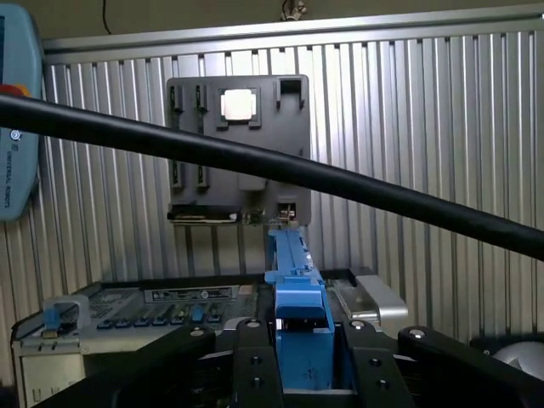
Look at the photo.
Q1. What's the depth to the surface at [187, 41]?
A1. 48.9 centimetres

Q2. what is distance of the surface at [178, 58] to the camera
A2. 48.4 centimetres

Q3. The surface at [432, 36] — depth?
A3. 48.1 centimetres

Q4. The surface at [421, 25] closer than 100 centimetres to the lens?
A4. yes

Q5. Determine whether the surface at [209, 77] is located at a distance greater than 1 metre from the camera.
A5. no

